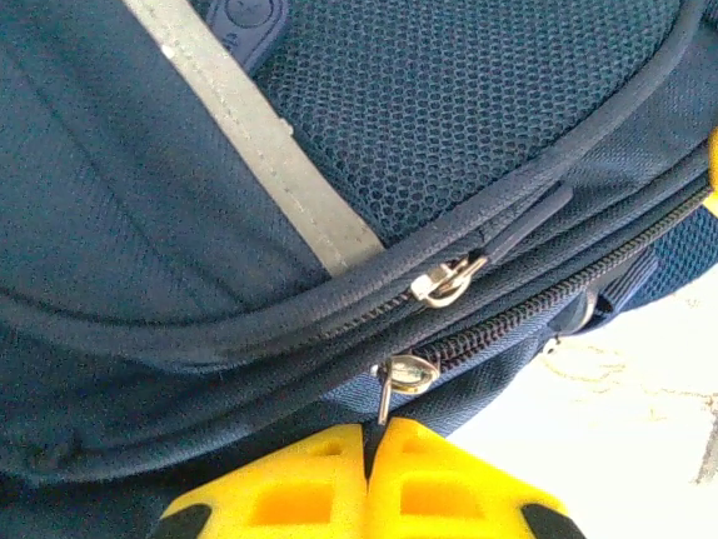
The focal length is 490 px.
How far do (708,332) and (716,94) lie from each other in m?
0.277

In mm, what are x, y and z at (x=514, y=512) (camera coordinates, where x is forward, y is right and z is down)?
(61, 19, 30)

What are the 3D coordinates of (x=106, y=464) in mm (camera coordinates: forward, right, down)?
(83, -43, 34)

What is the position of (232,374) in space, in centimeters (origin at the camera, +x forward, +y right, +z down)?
(8.4, -2.2, 1.8)

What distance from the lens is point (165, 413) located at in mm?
84

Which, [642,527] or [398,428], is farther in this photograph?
[642,527]

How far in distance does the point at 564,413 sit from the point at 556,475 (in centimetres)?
3.3

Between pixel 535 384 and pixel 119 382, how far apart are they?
0.733ft

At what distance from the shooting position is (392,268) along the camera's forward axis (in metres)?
0.074

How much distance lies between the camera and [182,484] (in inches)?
3.75

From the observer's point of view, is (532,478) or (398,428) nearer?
(398,428)

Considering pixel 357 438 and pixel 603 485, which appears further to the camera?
pixel 603 485

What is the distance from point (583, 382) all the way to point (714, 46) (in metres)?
0.216

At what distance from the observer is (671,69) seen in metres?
0.086

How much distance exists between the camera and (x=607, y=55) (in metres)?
0.088

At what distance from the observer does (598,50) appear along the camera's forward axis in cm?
8.9

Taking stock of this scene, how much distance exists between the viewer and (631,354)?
287mm

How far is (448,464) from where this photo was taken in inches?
2.88

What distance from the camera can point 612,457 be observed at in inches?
10.86

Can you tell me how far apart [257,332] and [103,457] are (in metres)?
0.038
